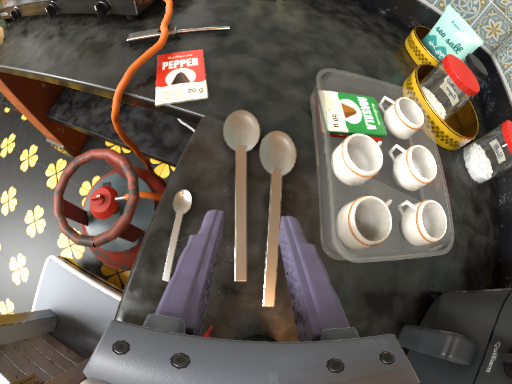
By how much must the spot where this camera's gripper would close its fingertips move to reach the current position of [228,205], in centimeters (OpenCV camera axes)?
(-3.5, -0.3, 17.5)

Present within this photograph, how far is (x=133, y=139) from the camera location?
79.6 cm

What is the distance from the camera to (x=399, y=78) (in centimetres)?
48.6

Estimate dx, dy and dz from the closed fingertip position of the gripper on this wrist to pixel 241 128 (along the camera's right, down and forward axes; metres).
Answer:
(-0.020, -0.121, 0.213)

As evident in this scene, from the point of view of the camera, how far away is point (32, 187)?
102.2cm

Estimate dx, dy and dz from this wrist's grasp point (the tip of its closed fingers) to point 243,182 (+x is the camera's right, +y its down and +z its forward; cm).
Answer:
(-1.5, -3.5, 18.1)

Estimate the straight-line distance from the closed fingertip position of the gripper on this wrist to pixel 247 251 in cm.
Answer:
16.9

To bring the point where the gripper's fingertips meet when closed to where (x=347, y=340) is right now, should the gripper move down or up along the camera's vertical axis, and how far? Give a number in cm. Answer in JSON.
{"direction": "down", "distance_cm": 1.8}

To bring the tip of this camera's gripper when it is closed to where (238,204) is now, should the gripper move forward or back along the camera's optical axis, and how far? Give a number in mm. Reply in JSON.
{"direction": "forward", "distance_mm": 172}

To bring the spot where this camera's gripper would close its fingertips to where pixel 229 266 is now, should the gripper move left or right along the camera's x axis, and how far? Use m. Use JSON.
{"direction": "left", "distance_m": 0.032}

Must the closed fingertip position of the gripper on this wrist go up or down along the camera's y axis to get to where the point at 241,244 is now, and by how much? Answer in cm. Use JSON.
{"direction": "down", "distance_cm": 4.7}

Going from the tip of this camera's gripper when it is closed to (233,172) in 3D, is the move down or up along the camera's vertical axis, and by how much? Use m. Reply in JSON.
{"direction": "up", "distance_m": 0.050}

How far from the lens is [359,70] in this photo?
0.469 meters

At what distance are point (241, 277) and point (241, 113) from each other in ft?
0.810

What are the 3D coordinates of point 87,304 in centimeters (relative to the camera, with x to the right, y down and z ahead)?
(-64.0, 42.7, 72.7)

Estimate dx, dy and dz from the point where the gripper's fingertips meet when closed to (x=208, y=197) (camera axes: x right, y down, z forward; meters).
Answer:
(-0.063, -0.014, 0.175)

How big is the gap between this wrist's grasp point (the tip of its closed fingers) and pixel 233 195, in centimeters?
18.3

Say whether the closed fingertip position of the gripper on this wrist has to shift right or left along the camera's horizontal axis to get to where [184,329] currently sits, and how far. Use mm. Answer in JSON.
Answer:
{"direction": "left", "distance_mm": 19}
